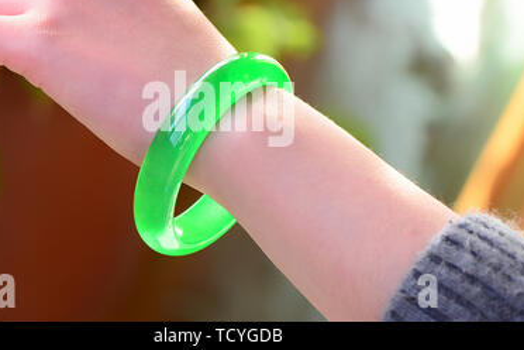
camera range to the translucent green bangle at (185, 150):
39.2 cm
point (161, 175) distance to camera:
39.6 cm
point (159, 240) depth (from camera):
41.3 cm
